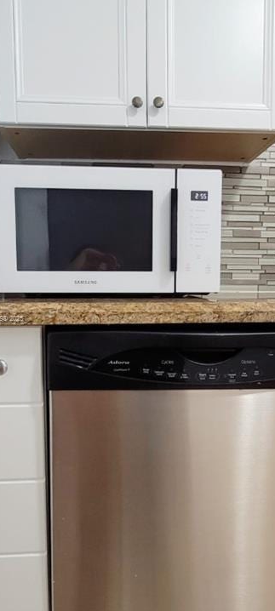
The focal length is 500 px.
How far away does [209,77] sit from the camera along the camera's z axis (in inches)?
49.2

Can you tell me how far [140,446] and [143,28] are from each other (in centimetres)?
97

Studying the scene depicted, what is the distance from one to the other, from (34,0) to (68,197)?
482mm

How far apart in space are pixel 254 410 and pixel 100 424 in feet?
1.03

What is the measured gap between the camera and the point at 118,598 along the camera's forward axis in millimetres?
1038

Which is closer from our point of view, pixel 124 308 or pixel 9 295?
pixel 124 308

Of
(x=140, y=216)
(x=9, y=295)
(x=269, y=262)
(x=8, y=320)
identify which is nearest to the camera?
(x=8, y=320)

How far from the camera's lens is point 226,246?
1659 millimetres

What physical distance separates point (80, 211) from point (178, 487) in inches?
24.9

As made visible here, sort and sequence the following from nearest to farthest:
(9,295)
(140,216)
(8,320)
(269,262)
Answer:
1. (8,320)
2. (140,216)
3. (9,295)
4. (269,262)

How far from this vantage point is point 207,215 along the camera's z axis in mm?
1125

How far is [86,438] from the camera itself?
1.00m

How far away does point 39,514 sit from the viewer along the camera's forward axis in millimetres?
1016

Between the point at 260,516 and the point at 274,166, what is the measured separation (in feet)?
3.65

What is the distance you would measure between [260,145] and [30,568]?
4.02 ft

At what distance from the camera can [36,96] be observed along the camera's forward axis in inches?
48.0

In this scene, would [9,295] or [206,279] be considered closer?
[206,279]

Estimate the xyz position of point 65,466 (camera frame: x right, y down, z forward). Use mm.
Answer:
(-144, 322, 997)

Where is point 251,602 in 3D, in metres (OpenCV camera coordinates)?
(0.25, 0.65, 1.07)

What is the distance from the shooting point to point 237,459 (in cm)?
102

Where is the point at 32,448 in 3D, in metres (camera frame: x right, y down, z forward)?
(-0.21, 0.29, 1.00)

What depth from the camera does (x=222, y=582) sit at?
1.05 meters
